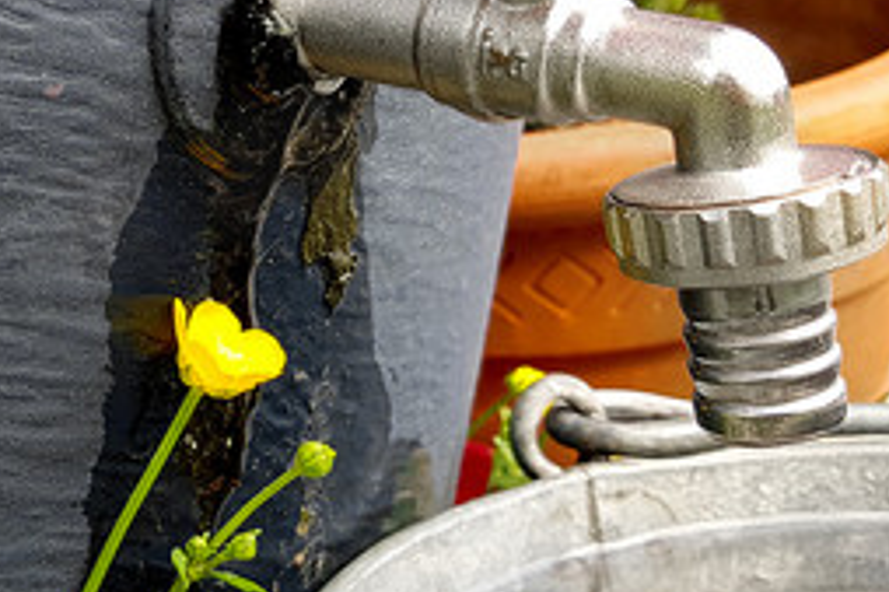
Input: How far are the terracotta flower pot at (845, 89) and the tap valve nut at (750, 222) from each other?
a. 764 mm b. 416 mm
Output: b. 416 mm
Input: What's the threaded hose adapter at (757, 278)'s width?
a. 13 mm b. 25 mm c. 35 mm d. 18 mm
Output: c. 35 mm
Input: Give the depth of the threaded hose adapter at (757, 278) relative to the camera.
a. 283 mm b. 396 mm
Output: b. 396 mm
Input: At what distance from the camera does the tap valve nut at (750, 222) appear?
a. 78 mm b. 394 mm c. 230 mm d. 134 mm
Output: b. 394 mm
